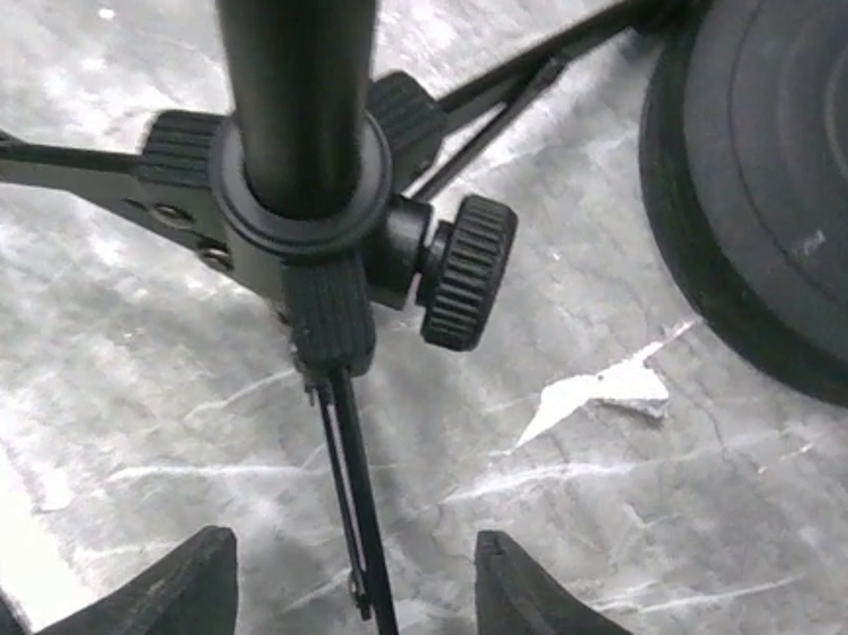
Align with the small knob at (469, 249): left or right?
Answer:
Right.
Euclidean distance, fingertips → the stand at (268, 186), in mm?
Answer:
71 millimeters.
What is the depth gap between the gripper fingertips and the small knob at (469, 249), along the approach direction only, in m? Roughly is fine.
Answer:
0.01 meters.
